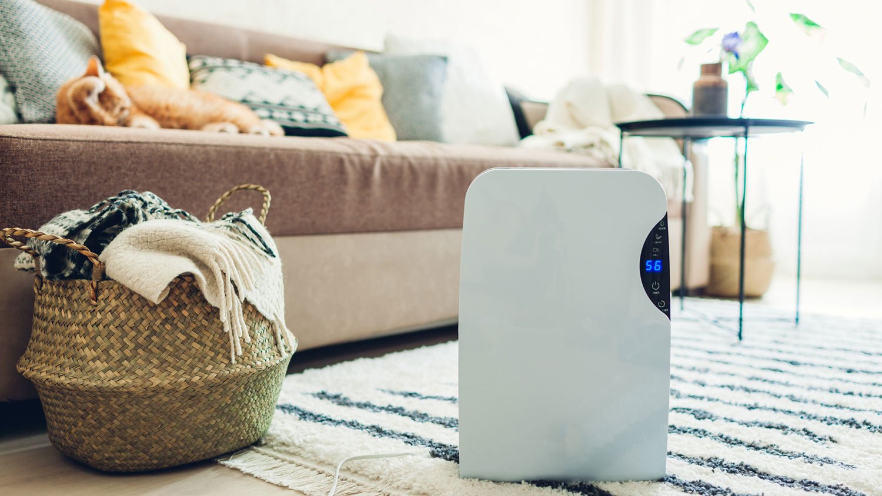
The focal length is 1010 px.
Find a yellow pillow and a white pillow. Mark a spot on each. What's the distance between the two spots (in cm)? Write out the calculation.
Yellow pillow: pixel (347, 93), depth ~ 255.8 cm
White pillow: pixel (465, 94), depth ~ 278.8 cm
Gap across the image ~ 30.5 cm
Depth gap = 278.8 - 255.8 = 23.0 cm
Distance = sqrt(gap across the image**2 + depth gap**2) = sqrt(30.5**2 + 23.0**2) = 38.2 cm
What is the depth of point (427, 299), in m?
2.110
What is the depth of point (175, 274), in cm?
144.3
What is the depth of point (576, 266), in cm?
142.1
